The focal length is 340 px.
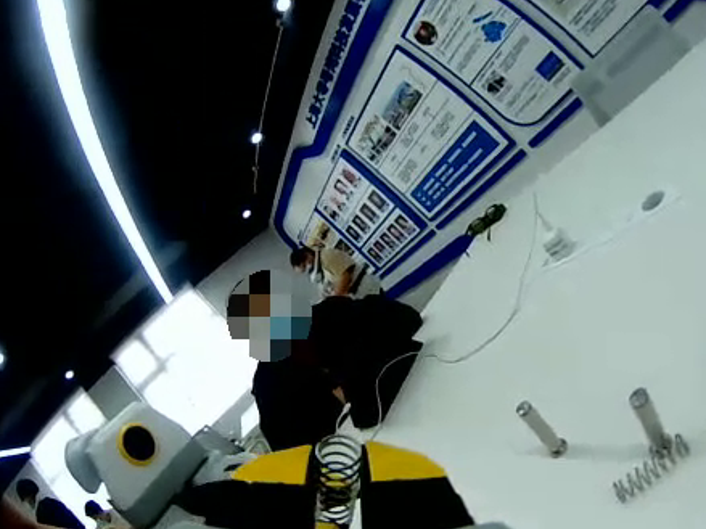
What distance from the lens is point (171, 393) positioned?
389.6 centimetres

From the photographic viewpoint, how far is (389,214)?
131.03 inches

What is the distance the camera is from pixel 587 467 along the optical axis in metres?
0.158

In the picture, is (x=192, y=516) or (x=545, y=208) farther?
(x=545, y=208)

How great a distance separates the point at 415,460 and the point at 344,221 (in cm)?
382.2

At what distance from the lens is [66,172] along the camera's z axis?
191.9 centimetres

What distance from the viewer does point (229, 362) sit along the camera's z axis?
4309 mm

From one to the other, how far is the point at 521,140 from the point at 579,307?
2.081 meters

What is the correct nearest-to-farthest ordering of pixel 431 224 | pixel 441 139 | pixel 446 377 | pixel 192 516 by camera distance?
pixel 192 516
pixel 446 377
pixel 441 139
pixel 431 224

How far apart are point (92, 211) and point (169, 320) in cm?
224.7

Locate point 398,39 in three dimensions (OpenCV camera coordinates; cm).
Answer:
(33.1, -160.3, 200.2)

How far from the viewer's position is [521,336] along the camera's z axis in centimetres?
38.8

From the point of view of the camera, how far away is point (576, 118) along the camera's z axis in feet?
5.267

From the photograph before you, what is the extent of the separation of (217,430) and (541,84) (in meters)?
5.005

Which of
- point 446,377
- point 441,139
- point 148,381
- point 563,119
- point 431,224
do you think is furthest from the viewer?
point 148,381

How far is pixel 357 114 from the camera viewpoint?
2726mm

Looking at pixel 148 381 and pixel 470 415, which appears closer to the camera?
pixel 470 415

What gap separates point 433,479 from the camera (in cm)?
7.5

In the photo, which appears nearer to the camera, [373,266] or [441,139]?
[441,139]

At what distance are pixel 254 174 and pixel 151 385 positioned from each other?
321.4 cm

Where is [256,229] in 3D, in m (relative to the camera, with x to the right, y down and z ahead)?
(-1.510, -0.568, 5.153)

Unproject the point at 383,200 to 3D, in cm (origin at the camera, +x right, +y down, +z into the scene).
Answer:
(29.9, -62.8, 325.2)

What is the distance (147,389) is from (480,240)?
4.604 meters
